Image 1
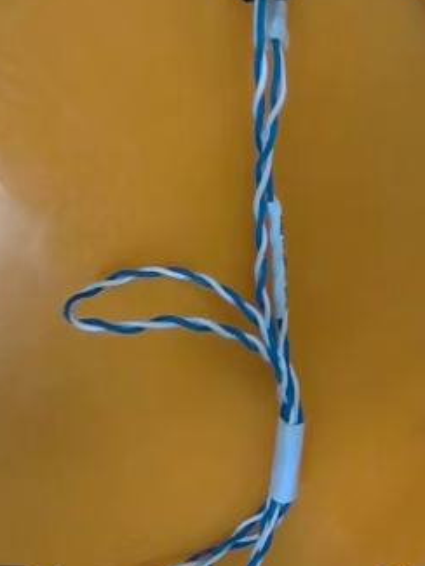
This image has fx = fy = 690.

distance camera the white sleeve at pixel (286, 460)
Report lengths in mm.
145
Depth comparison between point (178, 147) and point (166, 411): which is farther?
point (166, 411)
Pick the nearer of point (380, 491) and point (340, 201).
point (340, 201)
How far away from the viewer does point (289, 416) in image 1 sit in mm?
141
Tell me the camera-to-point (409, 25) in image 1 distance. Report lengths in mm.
116
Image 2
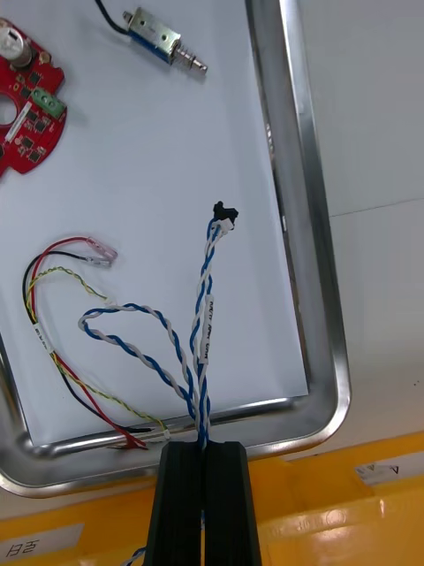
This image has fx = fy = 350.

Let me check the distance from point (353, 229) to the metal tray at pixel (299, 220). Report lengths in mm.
48
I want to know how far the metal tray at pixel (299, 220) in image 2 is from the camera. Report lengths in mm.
226
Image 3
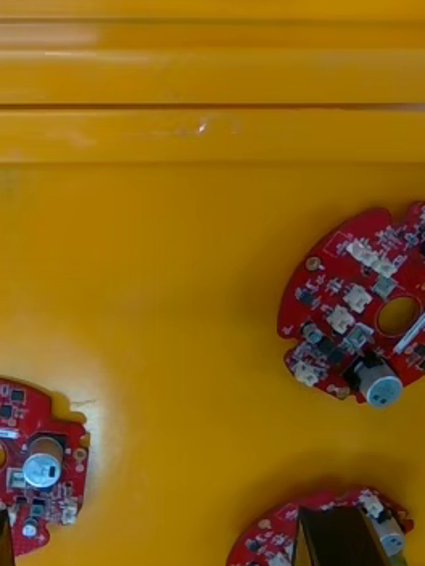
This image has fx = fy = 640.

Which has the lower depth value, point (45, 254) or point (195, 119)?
point (195, 119)
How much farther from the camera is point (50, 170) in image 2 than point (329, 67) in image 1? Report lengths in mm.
112
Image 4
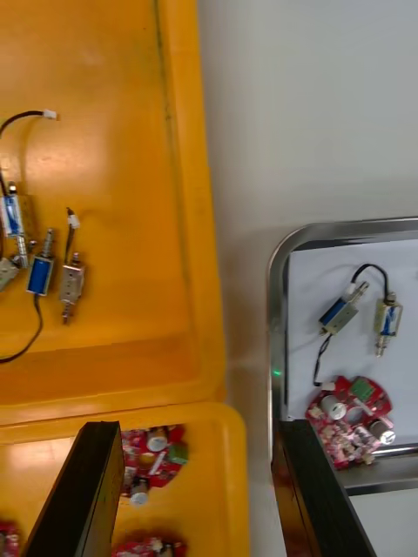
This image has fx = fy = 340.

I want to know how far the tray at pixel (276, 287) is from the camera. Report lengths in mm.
259
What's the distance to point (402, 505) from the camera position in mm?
365
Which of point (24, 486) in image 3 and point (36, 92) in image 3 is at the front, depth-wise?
point (36, 92) in image 3
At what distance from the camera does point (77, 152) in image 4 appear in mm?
249
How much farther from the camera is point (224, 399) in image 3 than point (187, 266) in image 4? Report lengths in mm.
43
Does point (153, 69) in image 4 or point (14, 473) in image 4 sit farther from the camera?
point (14, 473) in image 4
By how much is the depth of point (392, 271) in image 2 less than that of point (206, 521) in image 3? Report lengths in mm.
67
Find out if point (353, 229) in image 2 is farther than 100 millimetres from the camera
yep
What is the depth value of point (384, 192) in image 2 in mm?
241
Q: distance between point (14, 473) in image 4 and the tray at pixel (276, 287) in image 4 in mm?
292
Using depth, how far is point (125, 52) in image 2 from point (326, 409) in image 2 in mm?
270
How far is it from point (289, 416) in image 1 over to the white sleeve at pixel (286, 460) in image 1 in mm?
11
